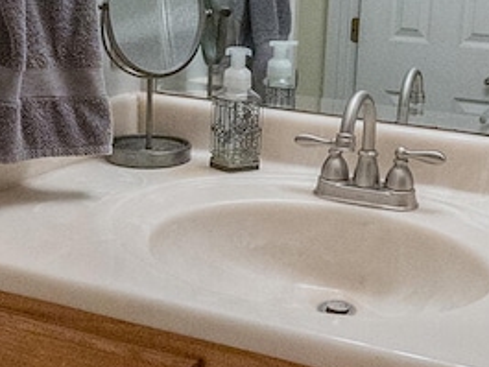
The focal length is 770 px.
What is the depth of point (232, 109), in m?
1.142
